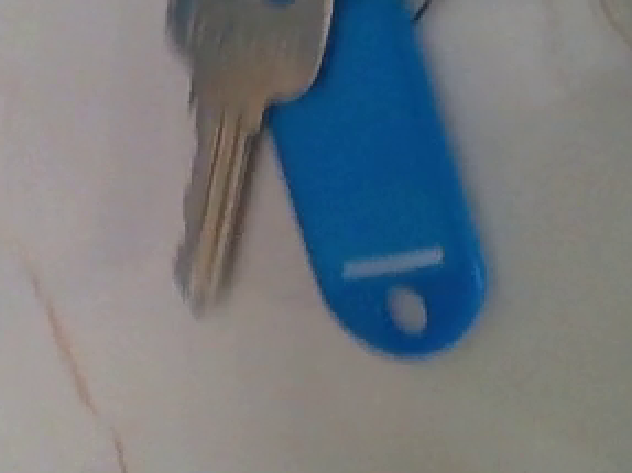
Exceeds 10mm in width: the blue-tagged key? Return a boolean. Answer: true
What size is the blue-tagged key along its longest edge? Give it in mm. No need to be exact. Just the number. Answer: 40
